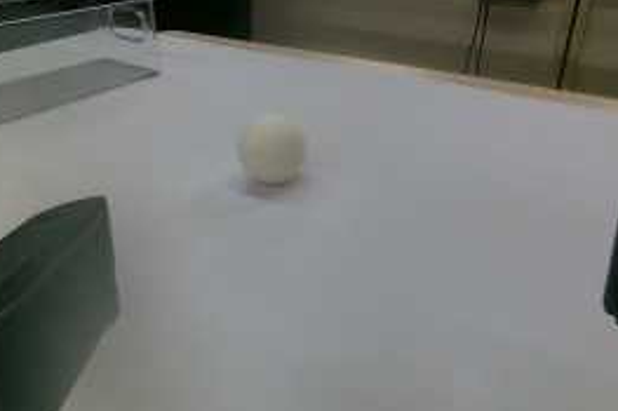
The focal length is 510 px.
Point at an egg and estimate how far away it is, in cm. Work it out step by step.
Location: (271, 149)
Opposite edges: (272, 113), (272, 184)
Size in pixels = 184 - 113 = 71 px
True size ≈ 4.0 cm
Distance = focal length * true size / size in pixels = 510 * 4.0 / 71 = 28.7 cm
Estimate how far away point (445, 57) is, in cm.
165.9
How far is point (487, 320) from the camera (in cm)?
20.3
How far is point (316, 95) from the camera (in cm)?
44.0
